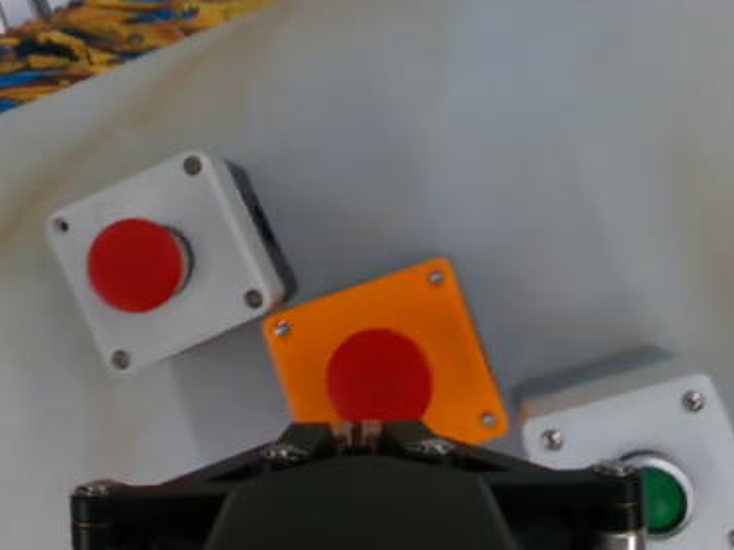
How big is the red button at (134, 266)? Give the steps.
Actual size ≈ 3.6 cm
Edge pixels: (89, 266), (188, 266)
Apparent size = 188 - 89 = 99 px
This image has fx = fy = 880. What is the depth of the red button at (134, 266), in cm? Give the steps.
Depth = focal length * actual size / apparent size = 880 * 3.6 / 99 = 32.0 cm
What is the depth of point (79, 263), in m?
0.352
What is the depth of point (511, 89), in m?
0.405
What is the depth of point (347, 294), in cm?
34.6
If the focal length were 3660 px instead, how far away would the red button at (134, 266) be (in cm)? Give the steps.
Depth = focal length * actual size / apparent size = 3660 * 3.6 / 99 = 133.1 cm
